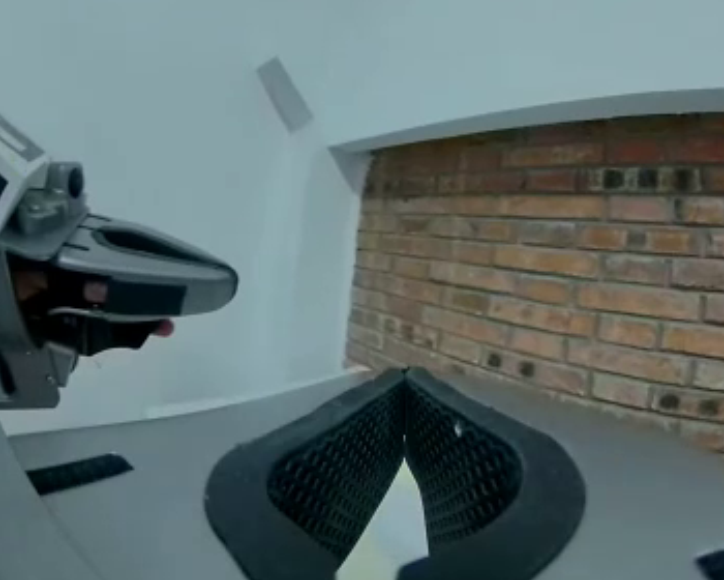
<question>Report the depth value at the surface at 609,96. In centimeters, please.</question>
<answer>Approximately 34.3 cm.</answer>
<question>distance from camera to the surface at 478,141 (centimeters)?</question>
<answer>Looks like 67.1 cm.</answer>
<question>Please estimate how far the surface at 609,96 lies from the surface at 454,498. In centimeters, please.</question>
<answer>That's roughly 57.6 cm.</answer>
